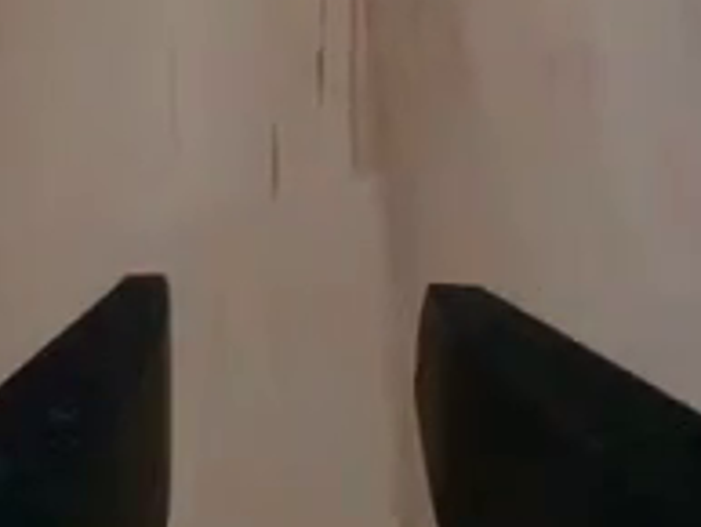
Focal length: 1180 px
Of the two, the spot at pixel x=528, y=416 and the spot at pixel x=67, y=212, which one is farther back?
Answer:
The spot at pixel x=67, y=212.
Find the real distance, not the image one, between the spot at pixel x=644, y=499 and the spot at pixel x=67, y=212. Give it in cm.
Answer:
Around 19.0 centimeters.
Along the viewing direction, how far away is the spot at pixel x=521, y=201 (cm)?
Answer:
Around 22.8 centimeters.
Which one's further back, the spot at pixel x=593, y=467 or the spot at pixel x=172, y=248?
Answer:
The spot at pixel x=172, y=248.
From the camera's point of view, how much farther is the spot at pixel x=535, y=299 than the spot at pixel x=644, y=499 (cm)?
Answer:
Around 15.1 centimeters.
